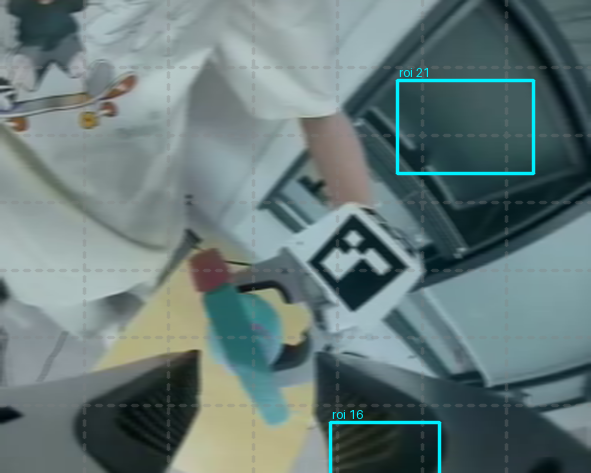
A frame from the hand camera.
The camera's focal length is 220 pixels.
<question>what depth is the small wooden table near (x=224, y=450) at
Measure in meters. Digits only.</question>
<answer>0.404</answer>
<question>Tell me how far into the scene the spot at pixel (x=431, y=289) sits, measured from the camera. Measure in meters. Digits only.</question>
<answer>1.347</answer>
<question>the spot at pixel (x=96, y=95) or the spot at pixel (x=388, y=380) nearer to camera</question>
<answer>spot at pixel (x=388, y=380)</answer>
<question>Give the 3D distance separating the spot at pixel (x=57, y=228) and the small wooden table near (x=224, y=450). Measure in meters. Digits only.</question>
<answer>0.634</answer>
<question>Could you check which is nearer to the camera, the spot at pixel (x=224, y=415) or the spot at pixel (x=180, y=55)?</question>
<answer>spot at pixel (x=180, y=55)</answer>
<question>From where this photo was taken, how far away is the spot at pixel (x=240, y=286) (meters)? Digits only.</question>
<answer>0.208</answer>
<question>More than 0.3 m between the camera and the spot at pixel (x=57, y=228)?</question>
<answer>No</answer>
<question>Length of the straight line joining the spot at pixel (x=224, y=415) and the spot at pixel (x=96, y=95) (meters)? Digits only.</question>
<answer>0.681</answer>
